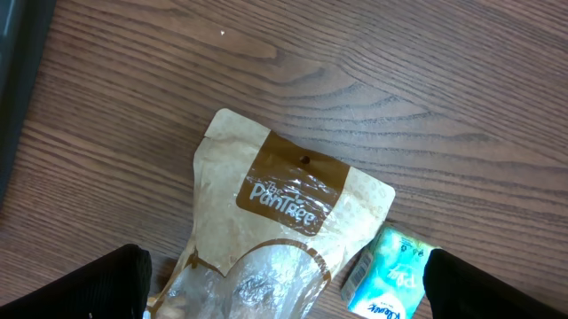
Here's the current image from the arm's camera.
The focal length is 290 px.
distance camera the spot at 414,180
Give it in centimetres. approximately 24.0 centimetres
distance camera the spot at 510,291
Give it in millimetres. approximately 66 millimetres
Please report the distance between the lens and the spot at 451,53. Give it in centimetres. approximately 22.7 centimetres
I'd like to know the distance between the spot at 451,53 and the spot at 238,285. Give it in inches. approximately 9.6 inches
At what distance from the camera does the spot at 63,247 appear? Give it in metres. approximately 0.243 metres
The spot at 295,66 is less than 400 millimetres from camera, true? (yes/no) yes
